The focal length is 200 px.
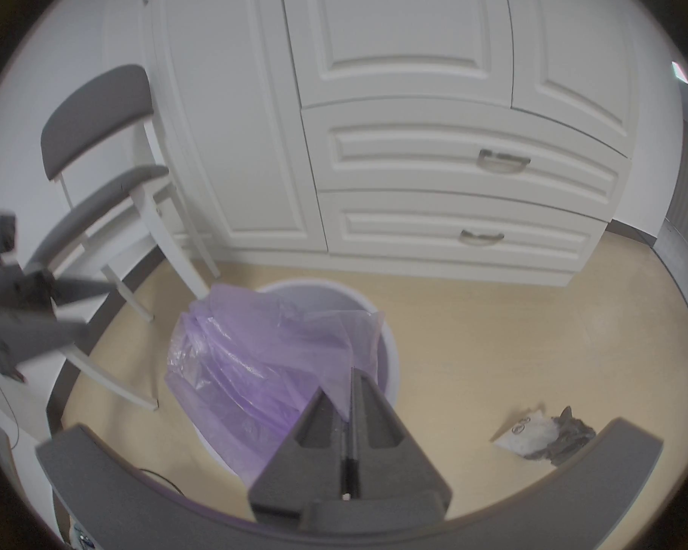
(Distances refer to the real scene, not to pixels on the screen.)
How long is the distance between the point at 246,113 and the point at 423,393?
2.288 ft

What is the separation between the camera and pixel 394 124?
29.5cm

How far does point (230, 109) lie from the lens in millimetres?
317

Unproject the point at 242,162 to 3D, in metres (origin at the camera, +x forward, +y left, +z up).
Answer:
(0.412, 0.255, 0.279)

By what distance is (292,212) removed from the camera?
1.611 ft

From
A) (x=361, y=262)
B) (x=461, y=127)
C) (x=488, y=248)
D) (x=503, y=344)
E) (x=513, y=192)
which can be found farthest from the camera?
(x=361, y=262)

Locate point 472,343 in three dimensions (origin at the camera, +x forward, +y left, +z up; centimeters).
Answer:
(39.0, -29.8, -16.0)

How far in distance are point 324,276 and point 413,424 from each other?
45.6cm

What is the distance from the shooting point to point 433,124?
0.276 m

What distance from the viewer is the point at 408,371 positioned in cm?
37.7

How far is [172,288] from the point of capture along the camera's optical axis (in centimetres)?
66.3

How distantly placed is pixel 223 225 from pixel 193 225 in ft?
0.342

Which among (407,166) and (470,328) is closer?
(407,166)

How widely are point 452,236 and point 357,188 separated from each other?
0.834 feet

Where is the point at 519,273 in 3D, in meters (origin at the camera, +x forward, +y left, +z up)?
(0.450, -0.507, 0.001)

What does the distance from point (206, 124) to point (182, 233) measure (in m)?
0.507

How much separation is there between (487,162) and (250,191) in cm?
56.0

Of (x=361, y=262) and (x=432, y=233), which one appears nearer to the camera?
(x=432, y=233)

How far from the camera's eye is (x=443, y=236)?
43.8 centimetres

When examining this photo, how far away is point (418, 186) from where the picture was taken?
1.211 feet

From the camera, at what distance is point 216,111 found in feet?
1.055

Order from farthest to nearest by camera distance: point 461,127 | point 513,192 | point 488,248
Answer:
point 488,248 > point 513,192 > point 461,127
